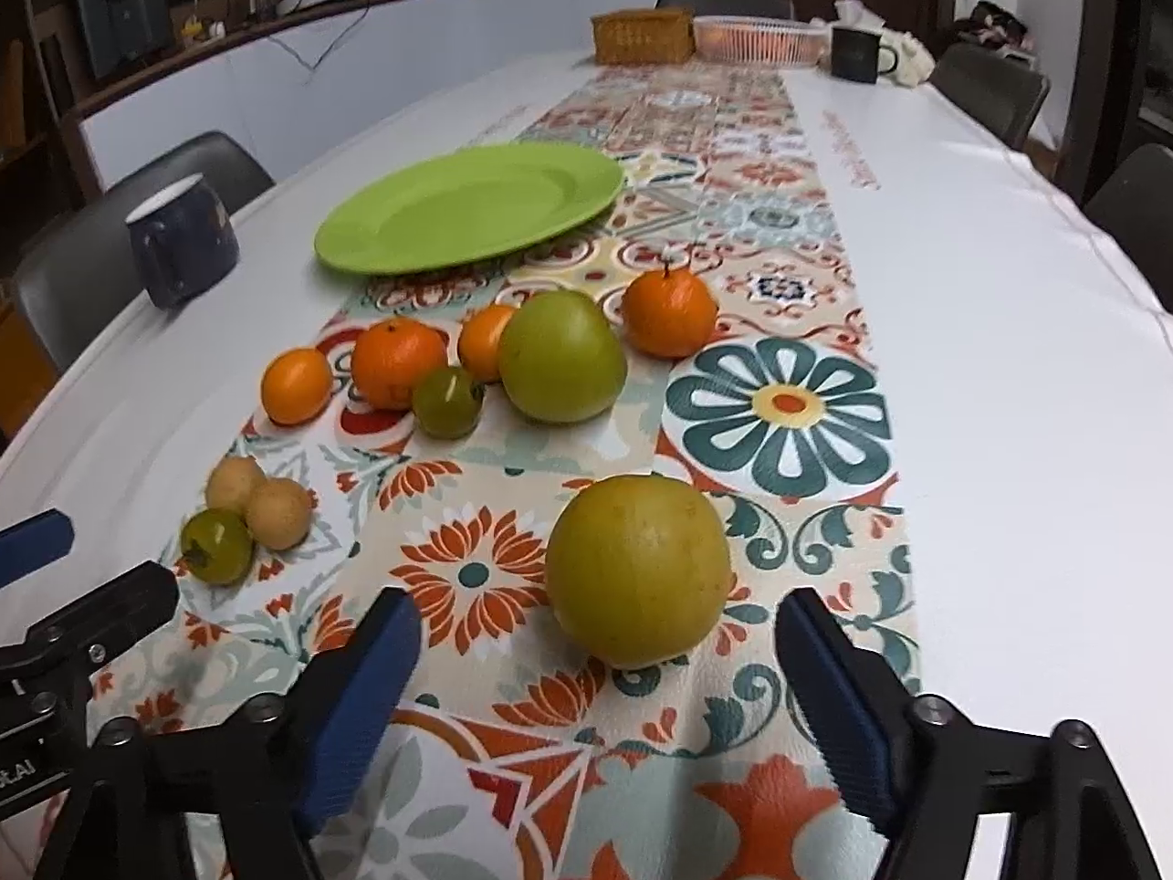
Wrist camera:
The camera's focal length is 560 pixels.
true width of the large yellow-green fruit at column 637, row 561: 4.5 centimeters
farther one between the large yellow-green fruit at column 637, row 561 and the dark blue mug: The dark blue mug
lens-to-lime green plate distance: 37.8 centimeters
